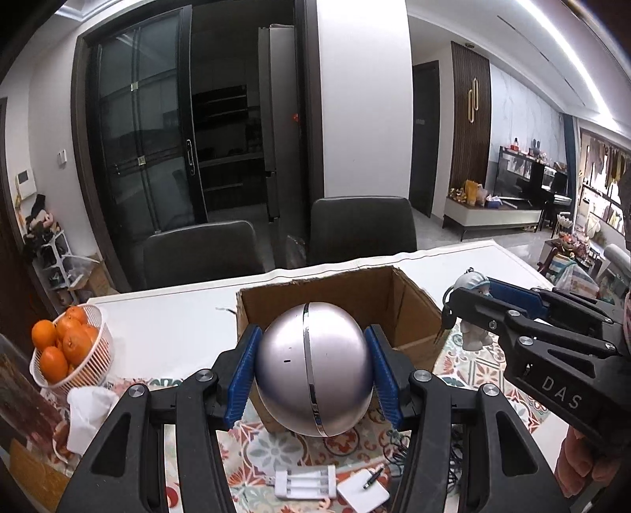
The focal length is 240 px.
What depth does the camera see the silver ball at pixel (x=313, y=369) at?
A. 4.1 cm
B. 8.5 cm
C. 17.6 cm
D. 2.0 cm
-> B.
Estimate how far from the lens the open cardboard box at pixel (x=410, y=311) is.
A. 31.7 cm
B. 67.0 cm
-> A.
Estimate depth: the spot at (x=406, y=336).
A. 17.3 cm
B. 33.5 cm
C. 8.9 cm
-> B.
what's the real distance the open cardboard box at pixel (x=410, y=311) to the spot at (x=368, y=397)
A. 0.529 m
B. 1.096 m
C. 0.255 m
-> C.
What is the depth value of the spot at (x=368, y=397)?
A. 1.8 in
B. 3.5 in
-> B.
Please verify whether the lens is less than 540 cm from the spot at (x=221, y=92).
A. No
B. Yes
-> B.
